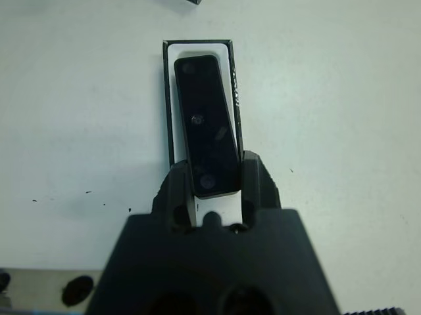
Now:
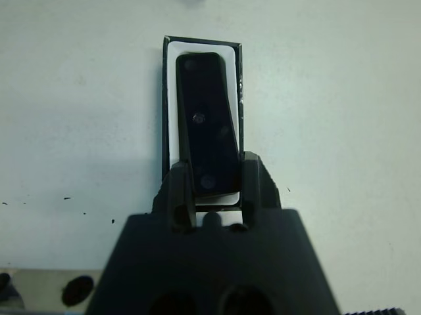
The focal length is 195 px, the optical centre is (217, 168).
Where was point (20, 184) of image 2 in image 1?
[44, 184]
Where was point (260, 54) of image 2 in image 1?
[252, 47]
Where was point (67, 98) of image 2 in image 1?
[82, 104]
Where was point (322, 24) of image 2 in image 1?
[310, 14]
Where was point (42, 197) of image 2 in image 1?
[65, 194]
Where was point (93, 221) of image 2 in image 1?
[112, 213]
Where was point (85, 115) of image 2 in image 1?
[98, 118]
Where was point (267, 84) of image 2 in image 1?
[262, 74]
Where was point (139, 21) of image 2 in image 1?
[140, 31]
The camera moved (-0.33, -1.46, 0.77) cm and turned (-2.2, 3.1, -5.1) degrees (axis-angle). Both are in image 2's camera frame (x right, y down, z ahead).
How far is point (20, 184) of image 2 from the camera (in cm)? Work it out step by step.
Match in image 1: (44, 184)
Lens distortion: too large to triangulate
Estimated depth ~ 11.6 cm
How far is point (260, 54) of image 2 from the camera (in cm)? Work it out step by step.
Match in image 1: (252, 47)
Lens distortion: small
With the camera's turn undone = (252, 47) rotated by (2.2, -3.1, 5.1) degrees = (253, 41)
Parallax in y = 41 - 54 = -13 px
Pixels from centre = 41 - 168 = -127 px
Depth = (focal length * move down - pixels from centre * move ahead) / parallax = (195 * (-1.46) - (-127) * 0.77) / (-13) = (-284.7 - (-97.79)) / (-13) = -186.91 / (-13) = 14.4 cm
